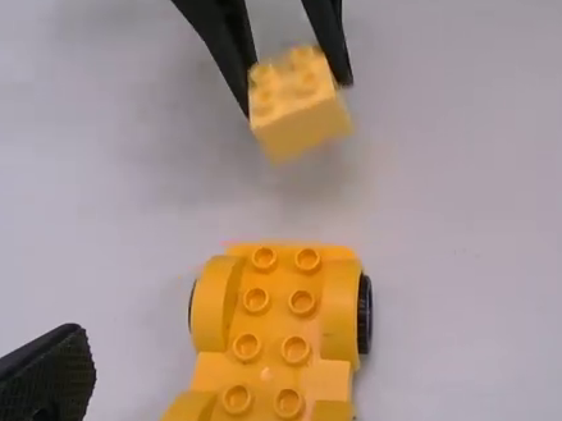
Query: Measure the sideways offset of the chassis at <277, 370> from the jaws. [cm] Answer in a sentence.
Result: The arm's lateral step to align the jaws with the chassis at <277, 370> is 1.8 centimeters left.
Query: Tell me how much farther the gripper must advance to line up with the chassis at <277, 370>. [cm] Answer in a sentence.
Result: Measured along the approach axis, the fingertips are short of the chassis at <277, 370> by 4.3 centimeters.
